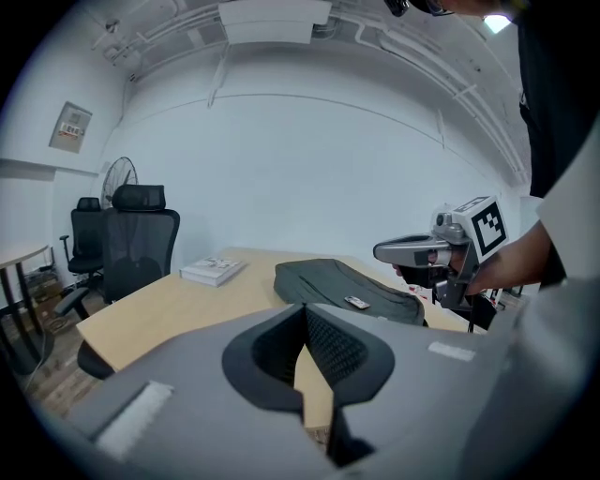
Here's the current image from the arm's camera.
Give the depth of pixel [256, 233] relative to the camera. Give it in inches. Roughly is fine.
The depth of pixel [256, 233] is 41 in.
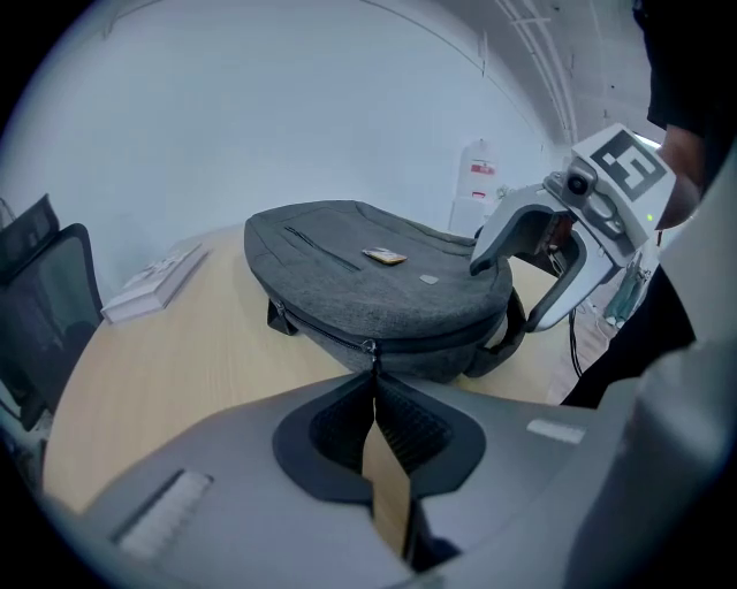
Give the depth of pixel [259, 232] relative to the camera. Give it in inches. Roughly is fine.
The depth of pixel [259, 232] is 9 in.
